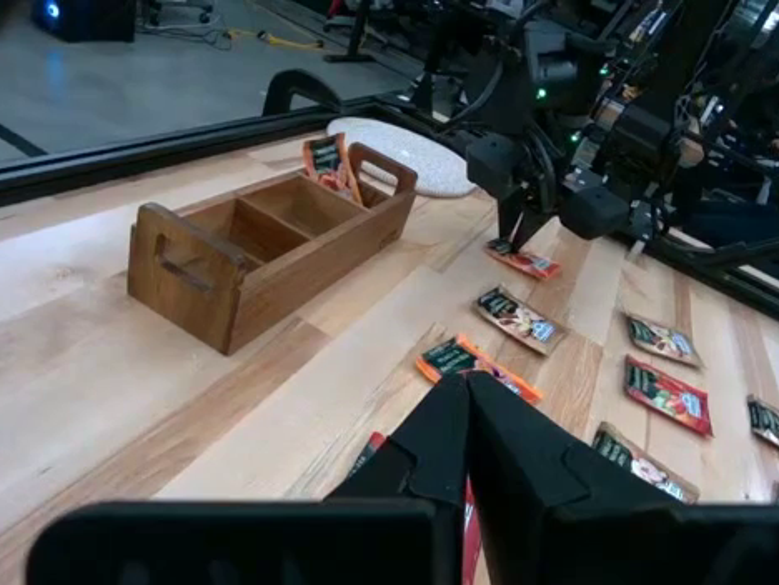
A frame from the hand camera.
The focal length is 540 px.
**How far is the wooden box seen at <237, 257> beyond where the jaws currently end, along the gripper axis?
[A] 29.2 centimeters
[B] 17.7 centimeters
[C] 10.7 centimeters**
B

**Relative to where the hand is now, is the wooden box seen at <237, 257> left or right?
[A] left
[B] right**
A

